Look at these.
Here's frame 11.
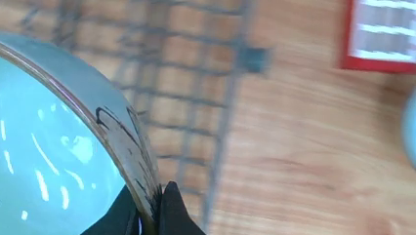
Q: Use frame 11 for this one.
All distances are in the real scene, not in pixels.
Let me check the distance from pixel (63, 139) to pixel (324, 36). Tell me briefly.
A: About 30.8 cm apart.
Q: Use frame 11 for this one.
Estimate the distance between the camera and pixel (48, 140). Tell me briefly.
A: Depth: 16.5 cm.
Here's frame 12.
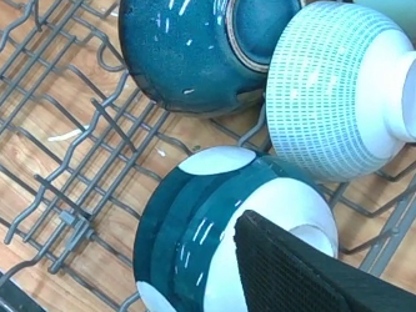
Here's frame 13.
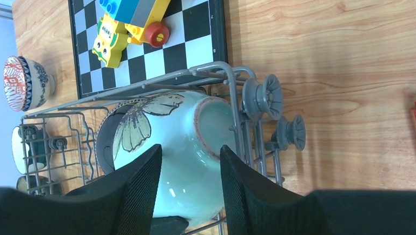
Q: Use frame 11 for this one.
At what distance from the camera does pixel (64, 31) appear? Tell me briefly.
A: Looks like 40.1 cm.
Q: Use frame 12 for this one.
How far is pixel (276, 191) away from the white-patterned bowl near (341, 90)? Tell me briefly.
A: Around 6.8 cm, point to point.
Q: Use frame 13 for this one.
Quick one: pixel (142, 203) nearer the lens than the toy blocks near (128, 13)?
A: Yes.
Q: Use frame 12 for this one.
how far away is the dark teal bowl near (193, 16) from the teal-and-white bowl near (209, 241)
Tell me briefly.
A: roughly 12.5 cm
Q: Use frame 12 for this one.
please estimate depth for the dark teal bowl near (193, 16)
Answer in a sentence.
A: It's roughly 30.1 cm from the lens.
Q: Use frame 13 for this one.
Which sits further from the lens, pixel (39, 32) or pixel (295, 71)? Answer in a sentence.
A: The farther one is pixel (39, 32).
